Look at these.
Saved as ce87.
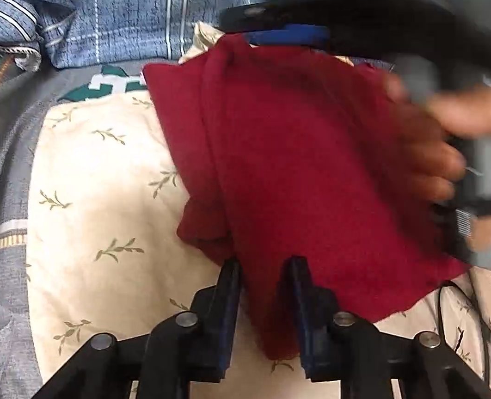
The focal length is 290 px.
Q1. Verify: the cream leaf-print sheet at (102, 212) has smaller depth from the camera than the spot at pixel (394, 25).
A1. no

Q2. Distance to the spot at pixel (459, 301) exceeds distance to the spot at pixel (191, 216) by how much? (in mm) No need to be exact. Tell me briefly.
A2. Close to 40 millimetres.

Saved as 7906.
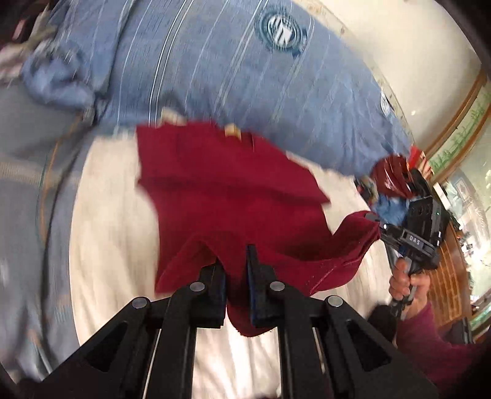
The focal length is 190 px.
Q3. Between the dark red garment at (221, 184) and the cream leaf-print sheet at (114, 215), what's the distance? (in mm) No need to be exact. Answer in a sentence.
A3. My estimate is 163 millimetres.

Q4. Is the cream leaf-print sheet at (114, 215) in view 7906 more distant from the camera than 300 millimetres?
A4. no

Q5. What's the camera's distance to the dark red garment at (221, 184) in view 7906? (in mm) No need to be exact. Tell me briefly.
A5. 288 millimetres, roughly.

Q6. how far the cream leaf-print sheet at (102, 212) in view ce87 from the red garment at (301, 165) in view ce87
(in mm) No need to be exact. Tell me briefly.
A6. 114 millimetres

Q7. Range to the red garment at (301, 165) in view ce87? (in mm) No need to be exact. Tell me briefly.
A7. About 153 millimetres from the camera.

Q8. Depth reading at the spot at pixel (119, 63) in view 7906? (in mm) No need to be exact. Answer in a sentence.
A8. Its depth is about 245 millimetres.

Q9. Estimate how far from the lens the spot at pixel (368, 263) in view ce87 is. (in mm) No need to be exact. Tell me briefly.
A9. Approximately 141 millimetres.

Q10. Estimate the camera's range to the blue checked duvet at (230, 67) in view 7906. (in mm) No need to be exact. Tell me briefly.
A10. About 339 millimetres from the camera.

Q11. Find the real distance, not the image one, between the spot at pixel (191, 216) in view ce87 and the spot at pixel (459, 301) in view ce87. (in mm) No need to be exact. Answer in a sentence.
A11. I'd say 225 millimetres.

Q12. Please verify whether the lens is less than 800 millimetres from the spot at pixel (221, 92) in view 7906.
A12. yes

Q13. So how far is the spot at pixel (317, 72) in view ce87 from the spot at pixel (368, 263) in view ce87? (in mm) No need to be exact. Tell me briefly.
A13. Estimated: 141 millimetres.

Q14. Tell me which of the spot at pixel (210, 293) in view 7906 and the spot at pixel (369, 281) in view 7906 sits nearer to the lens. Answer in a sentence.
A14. The spot at pixel (210, 293) in view 7906 is closer to the camera.

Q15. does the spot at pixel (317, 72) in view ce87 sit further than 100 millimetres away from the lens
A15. yes

